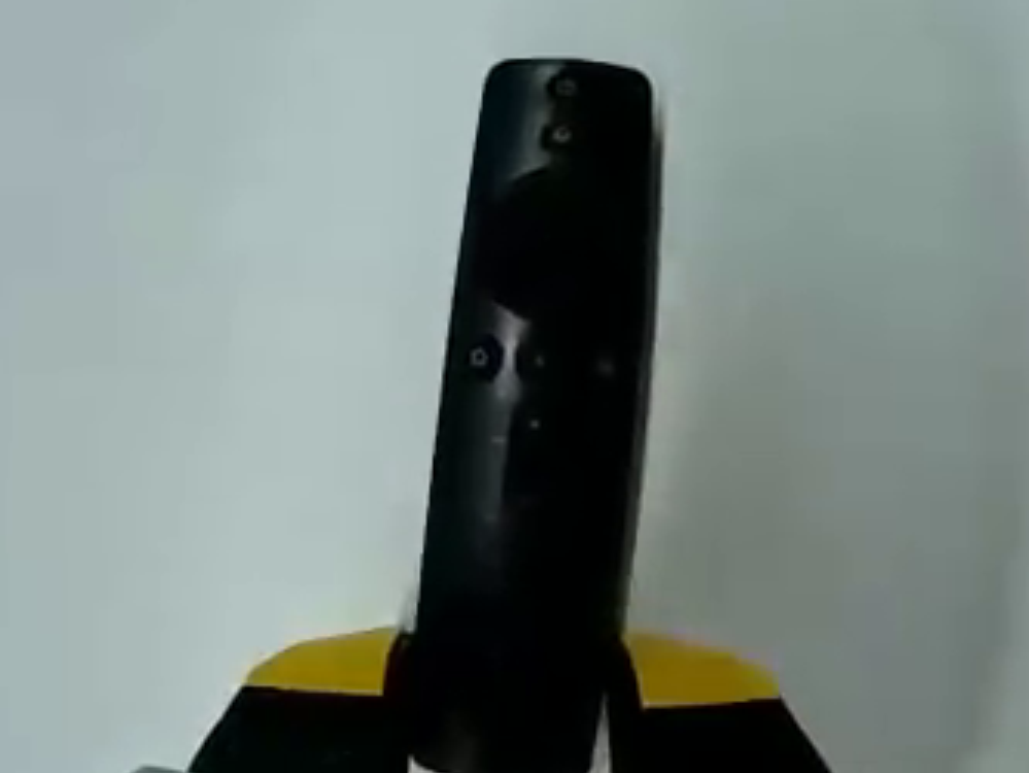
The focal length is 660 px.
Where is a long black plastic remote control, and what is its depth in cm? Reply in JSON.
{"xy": [533, 412], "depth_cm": 11.4}
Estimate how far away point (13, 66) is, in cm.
16.2
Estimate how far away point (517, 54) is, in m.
0.15
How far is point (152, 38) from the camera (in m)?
0.16
